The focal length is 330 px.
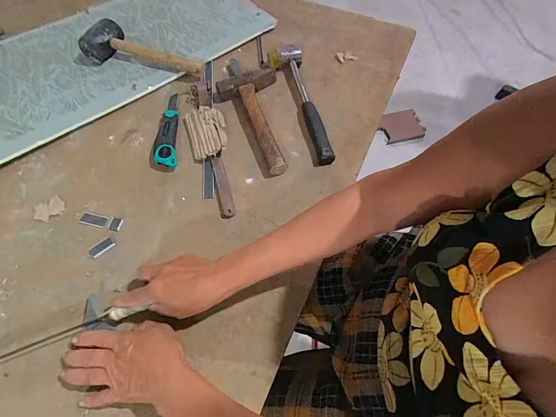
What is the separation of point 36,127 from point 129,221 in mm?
271

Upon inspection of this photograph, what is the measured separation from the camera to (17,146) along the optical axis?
585 millimetres

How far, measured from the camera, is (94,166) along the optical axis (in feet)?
1.906

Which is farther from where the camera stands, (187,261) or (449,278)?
(187,261)

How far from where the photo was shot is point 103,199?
556 millimetres

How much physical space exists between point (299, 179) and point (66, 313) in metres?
0.391

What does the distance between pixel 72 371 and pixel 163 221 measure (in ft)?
0.720

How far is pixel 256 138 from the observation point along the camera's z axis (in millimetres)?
595

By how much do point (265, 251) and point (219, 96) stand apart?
370 millimetres

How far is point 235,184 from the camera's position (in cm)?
56.7

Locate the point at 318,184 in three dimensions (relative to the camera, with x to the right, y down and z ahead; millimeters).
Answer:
(69, -43, 562)

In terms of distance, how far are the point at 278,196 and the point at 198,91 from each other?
0.286 meters

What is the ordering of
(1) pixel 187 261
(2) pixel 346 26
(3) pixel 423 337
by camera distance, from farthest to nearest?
(2) pixel 346 26 > (1) pixel 187 261 > (3) pixel 423 337

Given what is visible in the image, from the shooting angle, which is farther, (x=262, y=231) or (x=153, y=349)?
(x=262, y=231)

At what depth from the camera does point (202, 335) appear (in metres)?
0.457

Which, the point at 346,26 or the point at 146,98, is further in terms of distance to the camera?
the point at 346,26

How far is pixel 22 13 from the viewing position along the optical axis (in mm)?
820

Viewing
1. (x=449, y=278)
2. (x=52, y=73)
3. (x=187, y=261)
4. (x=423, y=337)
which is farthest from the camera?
(x=52, y=73)

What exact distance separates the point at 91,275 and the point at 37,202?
0.553 ft

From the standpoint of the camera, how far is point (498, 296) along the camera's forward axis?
0.235m

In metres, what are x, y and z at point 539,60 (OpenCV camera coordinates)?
(1.175, -0.666, 1.393)

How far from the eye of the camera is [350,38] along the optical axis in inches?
29.68

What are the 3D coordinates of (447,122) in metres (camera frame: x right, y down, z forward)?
(0.693, -0.352, 1.299)
